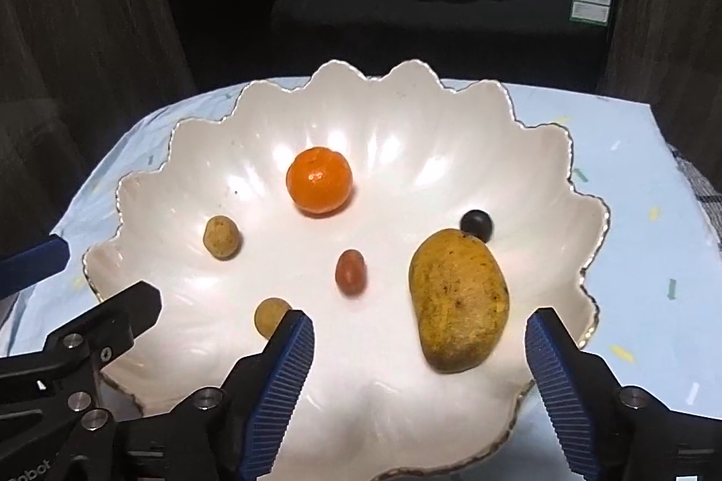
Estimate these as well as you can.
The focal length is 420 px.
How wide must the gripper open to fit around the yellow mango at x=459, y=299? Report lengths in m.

0.047m

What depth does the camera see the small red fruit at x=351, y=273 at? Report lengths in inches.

8.8in

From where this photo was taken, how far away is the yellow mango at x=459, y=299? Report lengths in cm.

18.9cm

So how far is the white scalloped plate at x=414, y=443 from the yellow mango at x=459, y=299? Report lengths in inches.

2.7in

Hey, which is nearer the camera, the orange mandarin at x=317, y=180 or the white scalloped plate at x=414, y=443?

the white scalloped plate

